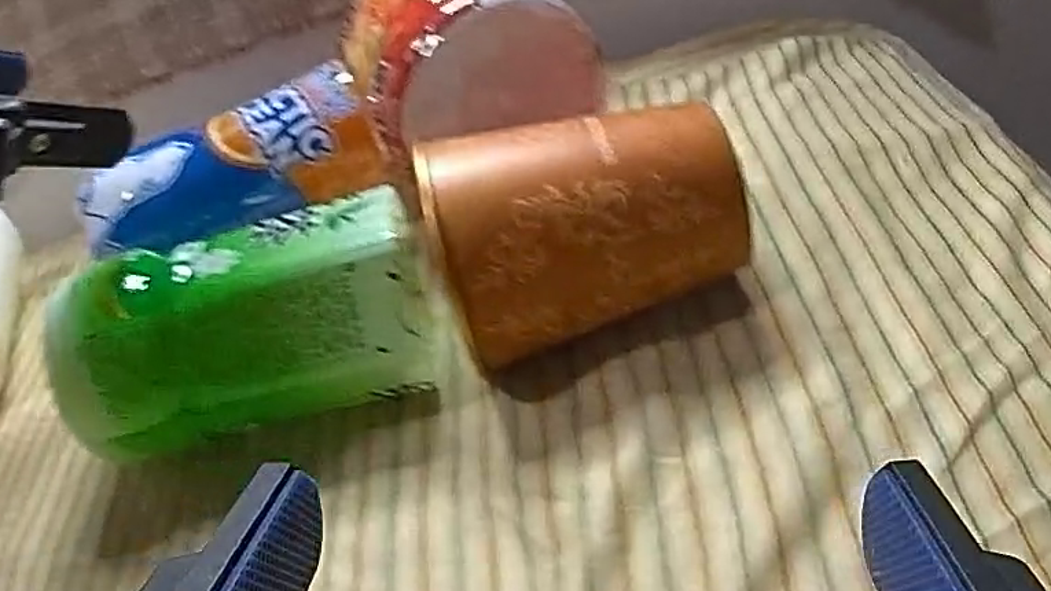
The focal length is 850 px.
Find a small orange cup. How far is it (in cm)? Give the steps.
Position in the image: (558, 228)
Endpoints: (439, 266), (731, 146)
Size in the image = sqrt((731 - 439)^2 + (266 - 146)^2) = 316 px
Physical size: about 8.4 cm
Depth = focal length * physical size / size in the image = 850 * 8.4 / 316 = 22.6 cm
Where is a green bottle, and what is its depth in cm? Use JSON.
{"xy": [300, 315], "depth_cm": 22.1}
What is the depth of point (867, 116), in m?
0.32
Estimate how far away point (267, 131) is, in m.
0.30
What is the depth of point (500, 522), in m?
0.21
